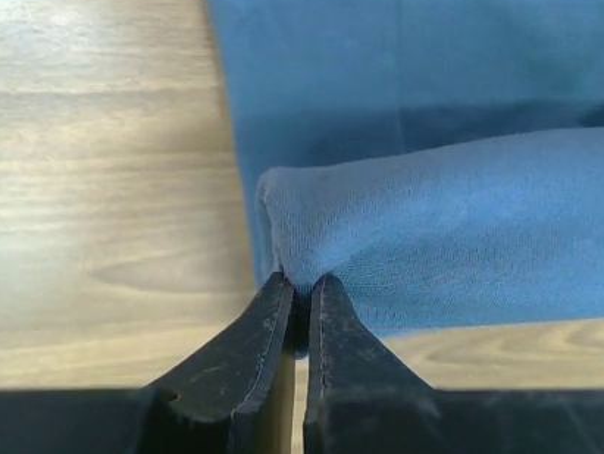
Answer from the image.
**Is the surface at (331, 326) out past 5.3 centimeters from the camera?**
yes

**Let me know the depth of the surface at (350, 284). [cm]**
Around 14.1 centimeters.

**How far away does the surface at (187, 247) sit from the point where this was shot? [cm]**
It's roughly 26.2 centimeters from the lens.

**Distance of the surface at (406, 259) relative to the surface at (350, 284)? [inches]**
That's roughly 0.6 inches.

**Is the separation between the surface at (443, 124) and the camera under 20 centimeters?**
no

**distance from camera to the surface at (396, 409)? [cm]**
Approximately 3.3 centimeters.

